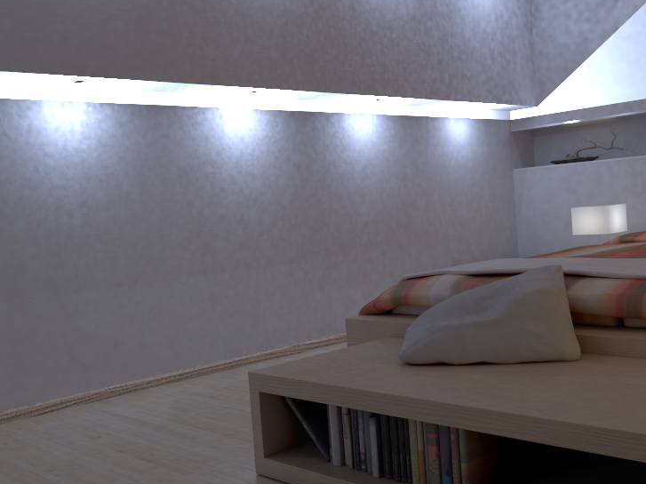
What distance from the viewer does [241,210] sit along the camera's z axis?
4.01 meters

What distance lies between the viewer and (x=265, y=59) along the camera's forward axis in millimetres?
3855

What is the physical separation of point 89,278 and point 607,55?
12.1ft

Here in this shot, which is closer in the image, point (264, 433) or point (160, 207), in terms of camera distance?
point (264, 433)

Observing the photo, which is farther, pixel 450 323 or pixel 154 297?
pixel 154 297

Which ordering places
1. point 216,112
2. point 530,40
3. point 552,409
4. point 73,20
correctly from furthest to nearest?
point 530,40 > point 216,112 > point 73,20 > point 552,409

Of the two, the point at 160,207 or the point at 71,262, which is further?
the point at 160,207

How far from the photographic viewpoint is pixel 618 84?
17.1ft

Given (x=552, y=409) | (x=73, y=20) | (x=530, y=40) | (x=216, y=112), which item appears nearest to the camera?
(x=552, y=409)

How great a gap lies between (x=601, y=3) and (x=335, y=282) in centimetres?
262

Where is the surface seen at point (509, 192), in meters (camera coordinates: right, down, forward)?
(1.34, -0.36, 5.76)

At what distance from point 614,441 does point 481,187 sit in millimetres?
4100

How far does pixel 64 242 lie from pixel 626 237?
109 inches

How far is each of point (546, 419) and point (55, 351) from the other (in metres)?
2.30

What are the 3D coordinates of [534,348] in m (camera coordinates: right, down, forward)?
(0.57, 0.29, 2.15)

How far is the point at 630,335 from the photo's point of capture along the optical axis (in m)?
2.18

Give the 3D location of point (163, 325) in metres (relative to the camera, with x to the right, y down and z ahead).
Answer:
(-0.75, 0.39, 3.67)

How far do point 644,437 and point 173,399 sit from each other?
225 centimetres

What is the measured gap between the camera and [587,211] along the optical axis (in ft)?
15.9

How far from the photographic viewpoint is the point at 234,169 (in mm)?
3984

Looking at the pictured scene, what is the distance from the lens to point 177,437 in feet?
9.02

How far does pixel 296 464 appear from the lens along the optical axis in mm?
2204

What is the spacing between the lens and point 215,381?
365 cm
